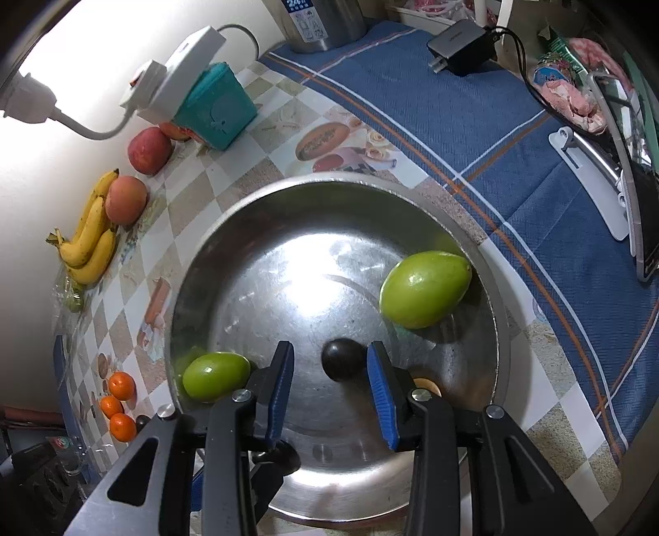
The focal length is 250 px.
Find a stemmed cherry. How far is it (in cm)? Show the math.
Pixel: (341, 360)
Edge pixels: (343, 337), (343, 382)
Apparent size = 382 - 337 = 45 px
Actual size ~ 2.6 cm
Depth = focal length * actual size / apparent size = 250 * 2.6 / 45 = 14.4 cm
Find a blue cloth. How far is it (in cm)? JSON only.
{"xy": [494, 123], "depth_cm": 15.2}
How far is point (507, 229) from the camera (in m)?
0.137
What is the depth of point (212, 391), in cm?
15.4
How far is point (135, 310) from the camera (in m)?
0.244
